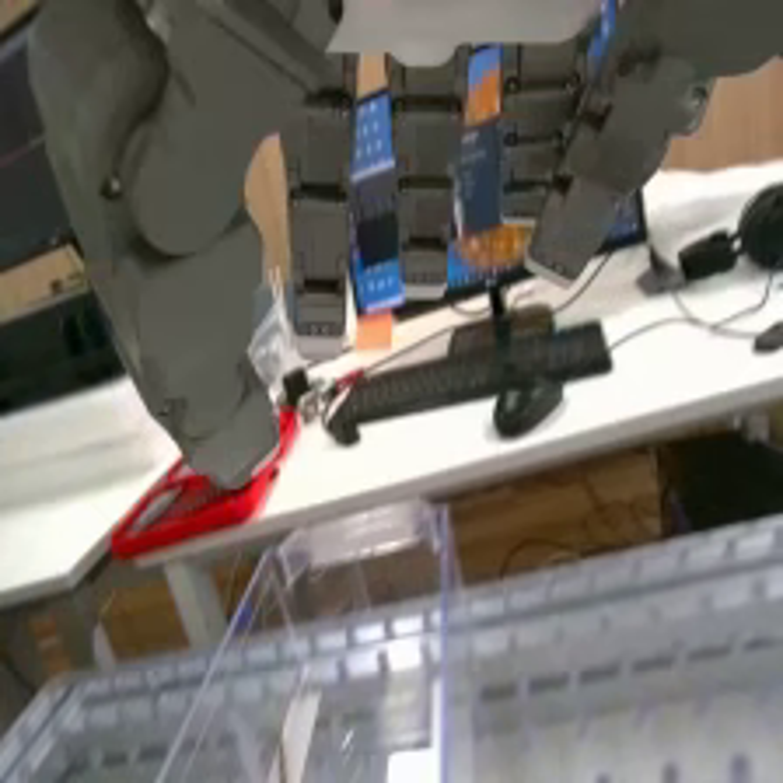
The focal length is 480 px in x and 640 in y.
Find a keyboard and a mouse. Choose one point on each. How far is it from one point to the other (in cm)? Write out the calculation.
Keyboard: at (578, 351), depth ≈ 70.6 cm
Mouse: at (519, 410), depth ≈ 58.1 cm
Difference in the image plane ≈ 13.5 cm
Depth difference = 70.6 − 58.1 = 12.5 cm
Straight-line distance = √(difference in the image plane² + depth difference²) = √(13.5² + 12.5²) = 18.4 cm
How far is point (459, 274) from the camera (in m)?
0.898
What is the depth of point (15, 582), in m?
0.677
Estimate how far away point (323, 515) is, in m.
0.604
